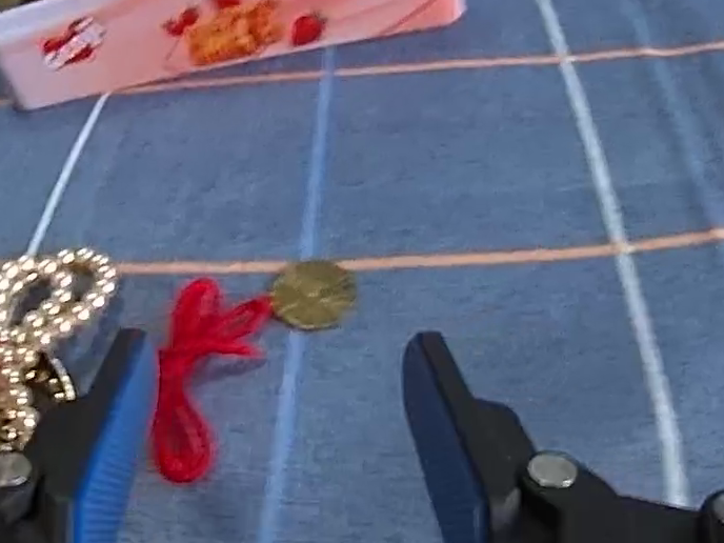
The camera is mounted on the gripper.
> The brass coin is fixed in place; which horizontal direction should the pink tin box at x=198, y=15 be shifted to reach it?
right
> Horizontally in the photo, is the path from the blue checked cloth at x=660, y=219 to the pink tin box at x=198, y=15 to the right or to the left?
left
> Is the blue checked cloth at x=660, y=219 down or up from the pink tin box at x=198, y=15 as it appears in the image?
down
> To reach the pink tin box at x=198, y=15 in this image, which way should the brass coin go vertically?
up
> Is the width of the brass coin greater than 11 mm? Write 1 for yes and 0 for no.
1
